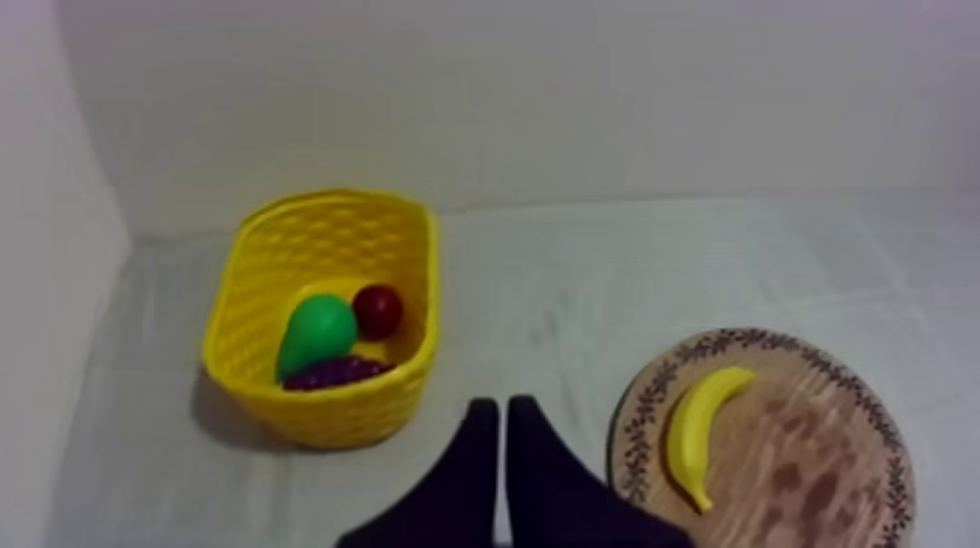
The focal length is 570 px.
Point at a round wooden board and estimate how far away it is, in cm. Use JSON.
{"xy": [808, 468], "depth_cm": 43.4}
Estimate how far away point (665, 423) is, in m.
0.482
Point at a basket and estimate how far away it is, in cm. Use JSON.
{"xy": [334, 241], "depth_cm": 57.5}
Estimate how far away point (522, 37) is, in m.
0.573
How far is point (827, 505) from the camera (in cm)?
40.5
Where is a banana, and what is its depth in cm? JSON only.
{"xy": [726, 384], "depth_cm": 49.4}
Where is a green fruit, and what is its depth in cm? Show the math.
Location: (321, 330)
Endpoints: (282, 344), (354, 315)
Size in the image = √((354 − 282)² + (344 − 315)²) = 78 px
True size ≈ 7.4 cm
Depth = focal length × true size ÷ size in the image = 570 × 7.4 ÷ 78 = 54.1 cm
